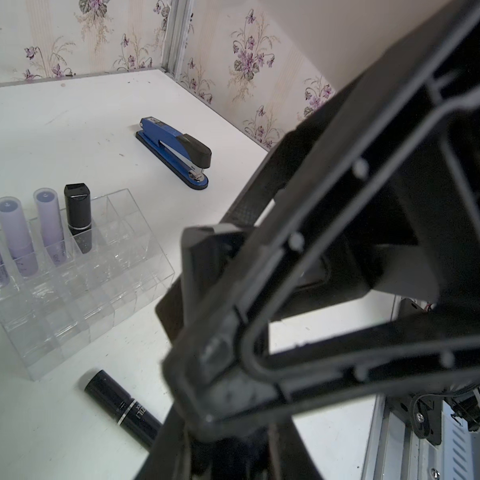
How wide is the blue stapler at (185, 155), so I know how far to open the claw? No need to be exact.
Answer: approx. 7 centimeters
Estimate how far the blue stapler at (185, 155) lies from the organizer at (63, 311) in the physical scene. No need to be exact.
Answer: approx. 27 centimeters
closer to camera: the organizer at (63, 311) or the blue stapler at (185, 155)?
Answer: the organizer
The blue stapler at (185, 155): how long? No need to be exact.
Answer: approx. 13 centimeters
